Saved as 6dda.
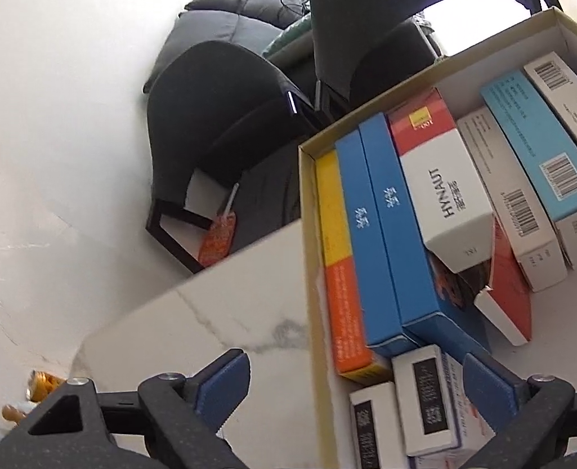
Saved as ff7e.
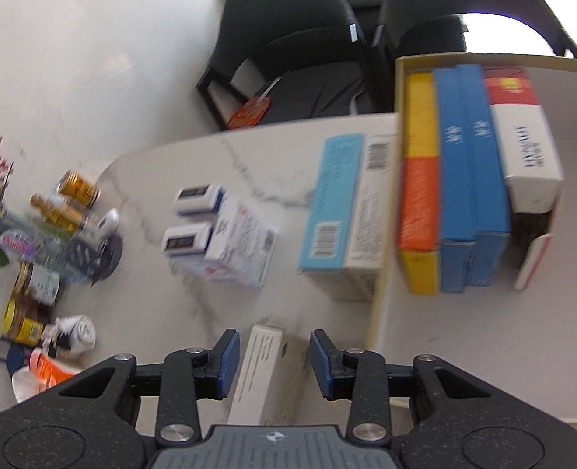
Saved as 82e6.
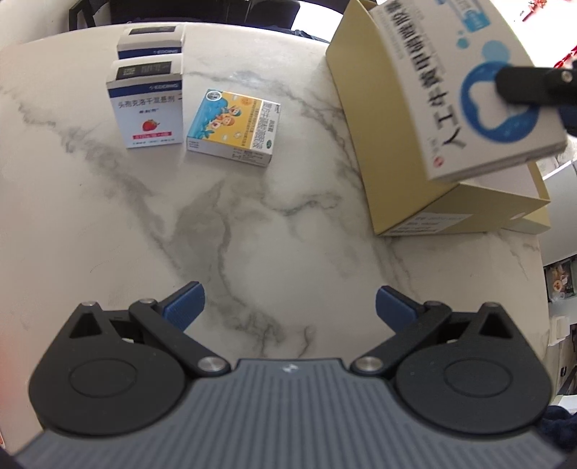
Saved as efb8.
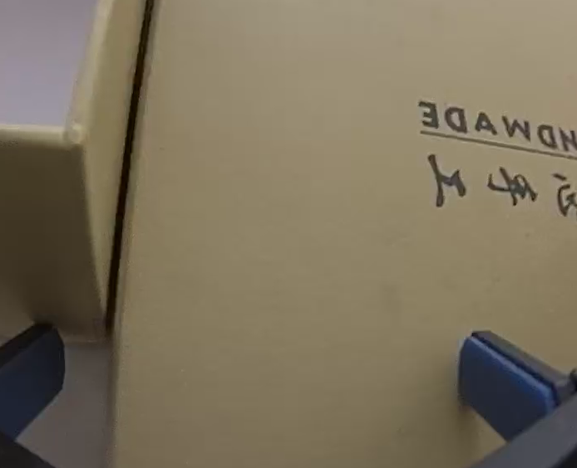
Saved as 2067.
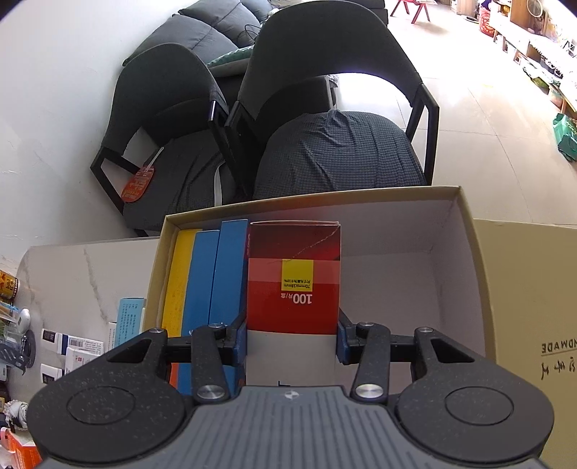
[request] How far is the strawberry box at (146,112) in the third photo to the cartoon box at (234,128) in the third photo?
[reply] about 0.081 meters
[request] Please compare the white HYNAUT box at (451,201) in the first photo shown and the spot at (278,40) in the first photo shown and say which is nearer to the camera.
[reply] the white HYNAUT box at (451,201) in the first photo shown
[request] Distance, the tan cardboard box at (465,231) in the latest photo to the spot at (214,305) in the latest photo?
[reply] about 0.184 meters
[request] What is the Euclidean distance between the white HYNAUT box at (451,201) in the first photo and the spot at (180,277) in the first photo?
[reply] about 0.960 meters
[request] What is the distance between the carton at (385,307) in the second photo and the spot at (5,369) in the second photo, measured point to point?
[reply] about 0.749 meters
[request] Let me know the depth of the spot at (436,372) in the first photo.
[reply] about 0.203 meters
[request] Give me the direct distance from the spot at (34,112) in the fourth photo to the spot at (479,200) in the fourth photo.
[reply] about 0.149 meters
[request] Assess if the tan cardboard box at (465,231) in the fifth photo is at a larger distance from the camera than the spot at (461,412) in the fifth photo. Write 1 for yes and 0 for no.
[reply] 1
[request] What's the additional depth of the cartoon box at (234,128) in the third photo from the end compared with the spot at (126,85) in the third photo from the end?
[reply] about 0.081 meters
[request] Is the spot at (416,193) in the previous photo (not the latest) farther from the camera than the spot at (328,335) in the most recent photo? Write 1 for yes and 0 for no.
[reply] 1
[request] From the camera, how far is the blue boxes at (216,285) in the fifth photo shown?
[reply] about 0.182 meters
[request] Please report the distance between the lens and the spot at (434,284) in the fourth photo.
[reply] about 0.161 meters
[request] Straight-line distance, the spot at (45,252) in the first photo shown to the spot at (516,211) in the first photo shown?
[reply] about 0.885 meters
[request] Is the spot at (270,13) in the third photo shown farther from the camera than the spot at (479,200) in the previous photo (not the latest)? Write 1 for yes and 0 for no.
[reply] 1
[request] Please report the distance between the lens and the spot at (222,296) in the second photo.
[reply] about 0.371 meters
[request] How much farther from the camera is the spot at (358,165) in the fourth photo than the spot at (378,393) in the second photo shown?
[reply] 0.101 meters
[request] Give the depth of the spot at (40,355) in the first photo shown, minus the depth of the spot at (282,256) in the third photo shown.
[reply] 0.485 meters
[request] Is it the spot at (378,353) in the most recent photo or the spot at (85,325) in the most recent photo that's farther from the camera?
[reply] the spot at (85,325) in the most recent photo
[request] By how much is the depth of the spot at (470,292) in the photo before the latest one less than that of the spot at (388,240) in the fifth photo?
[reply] 0.073 meters
